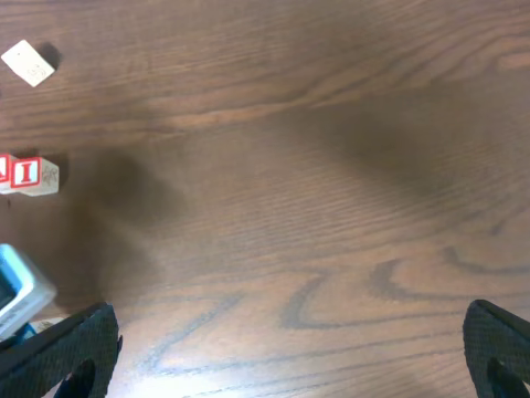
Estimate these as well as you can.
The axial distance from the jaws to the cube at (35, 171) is 0.257 metres.
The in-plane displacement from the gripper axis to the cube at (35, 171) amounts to 0.249 metres to the left and 0.052 metres down.
